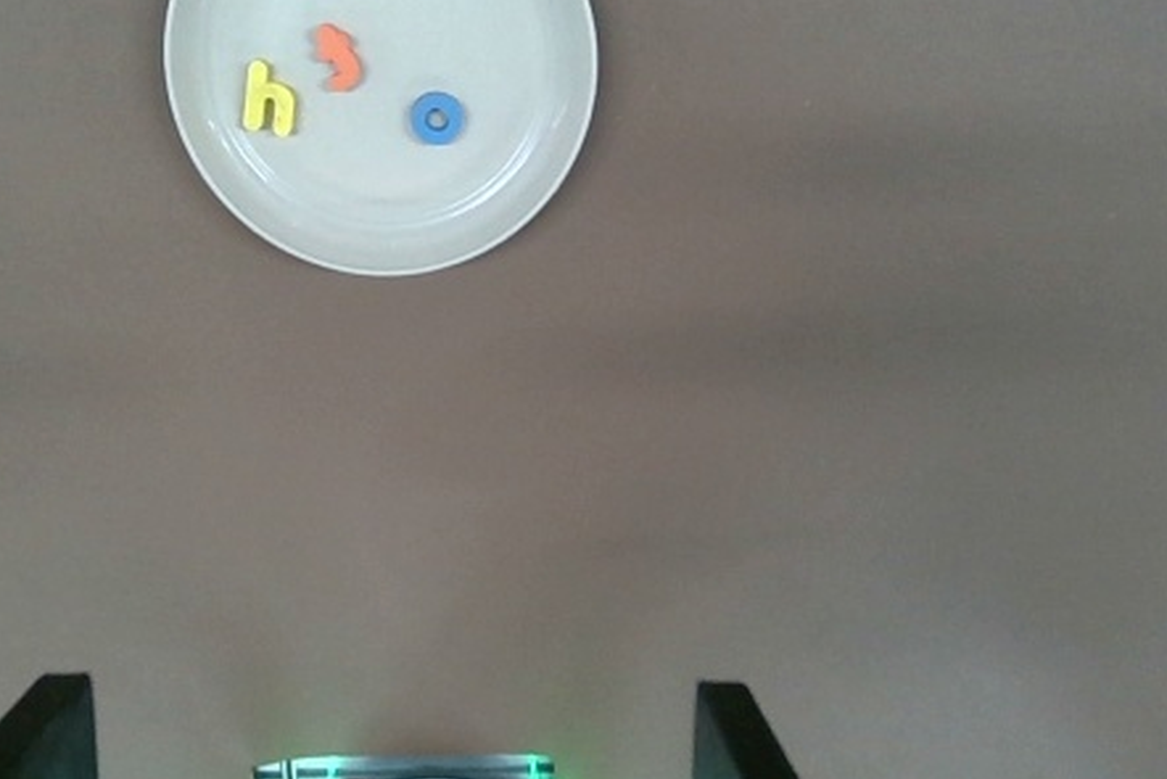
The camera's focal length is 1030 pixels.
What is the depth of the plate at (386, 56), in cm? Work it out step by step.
True span ~ 19.6 cm
Edges: (165, 55), (595, 55)
Span in pixels = 595 - 165 = 430 px
Depth = focal length * true span / span in pixels = 1030 * 19.6 / 430 = 46.9 cm
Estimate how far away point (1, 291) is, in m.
0.531
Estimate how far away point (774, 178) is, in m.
0.518
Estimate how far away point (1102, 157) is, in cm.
51.8
